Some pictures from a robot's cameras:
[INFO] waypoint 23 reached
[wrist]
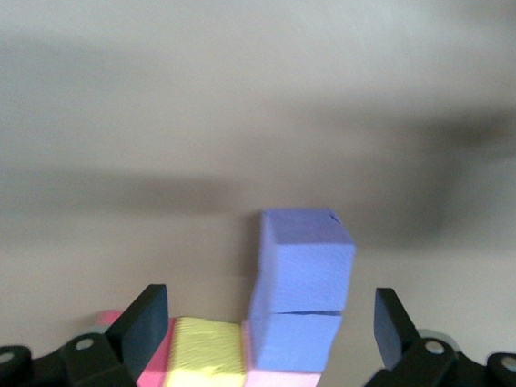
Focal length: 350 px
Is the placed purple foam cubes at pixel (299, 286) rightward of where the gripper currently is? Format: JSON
{"answer": true}
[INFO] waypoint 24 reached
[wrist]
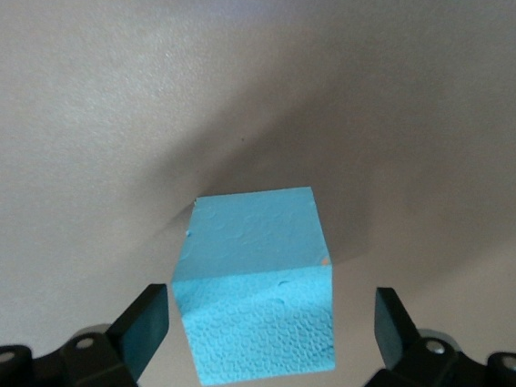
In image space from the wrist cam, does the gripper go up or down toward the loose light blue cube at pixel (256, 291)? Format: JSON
{"answer": "up"}
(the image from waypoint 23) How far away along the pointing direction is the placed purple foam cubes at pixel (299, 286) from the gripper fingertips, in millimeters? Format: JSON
{"answer_mm": 90}
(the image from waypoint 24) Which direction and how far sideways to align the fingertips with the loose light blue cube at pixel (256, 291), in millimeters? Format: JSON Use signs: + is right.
{"right_mm": -4}
